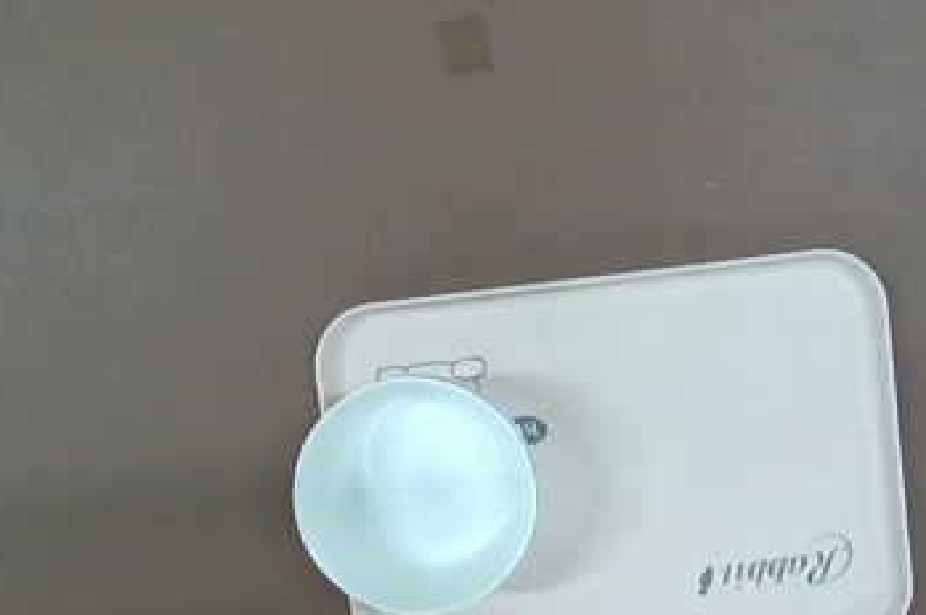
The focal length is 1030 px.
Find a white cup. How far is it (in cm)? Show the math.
Pixel: (415, 478)
Opposite edges: (293, 495), (534, 495)
Size in the image = 534 - 293 = 241 px
True size ≈ 11.8 cm
Depth = focal length × true size / size in the image = 1030 × 11.8 / 241 = 50.4 cm
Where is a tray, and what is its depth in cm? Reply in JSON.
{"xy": [701, 412], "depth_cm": 55.5}
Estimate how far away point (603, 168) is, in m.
0.543
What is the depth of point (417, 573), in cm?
53.3
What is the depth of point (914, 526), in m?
0.566
